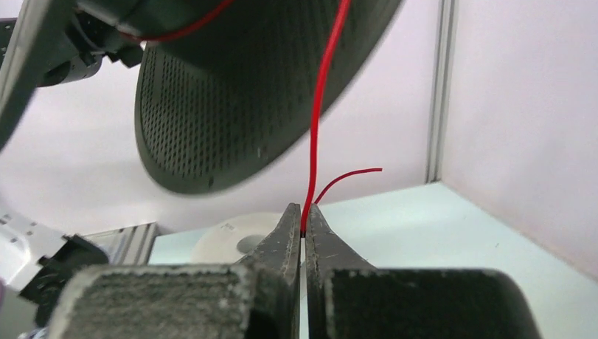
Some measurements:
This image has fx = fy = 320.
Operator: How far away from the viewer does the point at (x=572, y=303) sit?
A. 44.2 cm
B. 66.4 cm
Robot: A
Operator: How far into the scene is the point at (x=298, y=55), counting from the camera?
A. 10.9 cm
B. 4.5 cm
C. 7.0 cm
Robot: A
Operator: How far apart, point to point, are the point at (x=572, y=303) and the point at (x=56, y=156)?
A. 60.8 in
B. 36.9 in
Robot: B
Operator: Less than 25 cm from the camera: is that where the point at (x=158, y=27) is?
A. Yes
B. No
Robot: A
